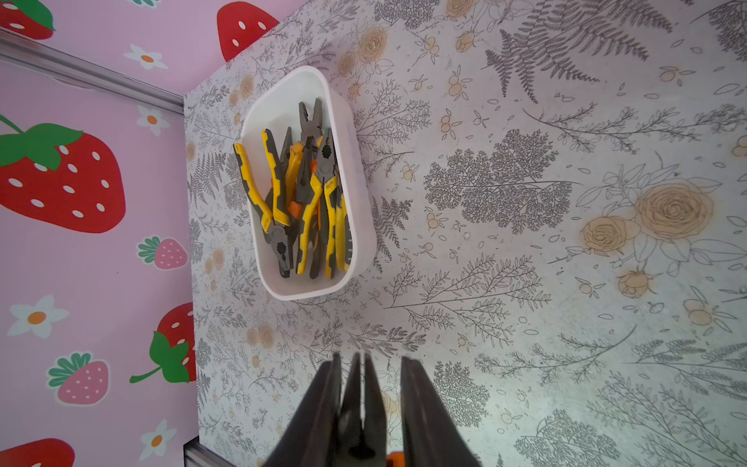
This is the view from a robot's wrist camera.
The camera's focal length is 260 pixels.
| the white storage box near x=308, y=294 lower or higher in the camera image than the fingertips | Higher. |
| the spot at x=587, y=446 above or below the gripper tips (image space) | Below. |
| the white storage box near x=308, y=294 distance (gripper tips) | 220 mm. |
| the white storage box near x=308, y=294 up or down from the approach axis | Down. |
